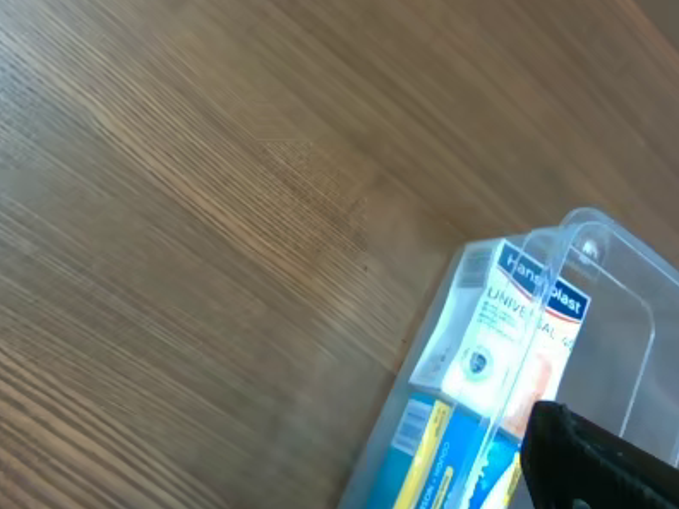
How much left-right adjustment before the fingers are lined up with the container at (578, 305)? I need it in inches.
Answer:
The lateral move that lines the hand up with the container at (578, 305) is 8.2 inches to the right.
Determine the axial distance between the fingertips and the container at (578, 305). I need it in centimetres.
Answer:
Depth-wise, along the approach, the container at (578, 305) lies in front of the fingers by 23.1 centimetres.
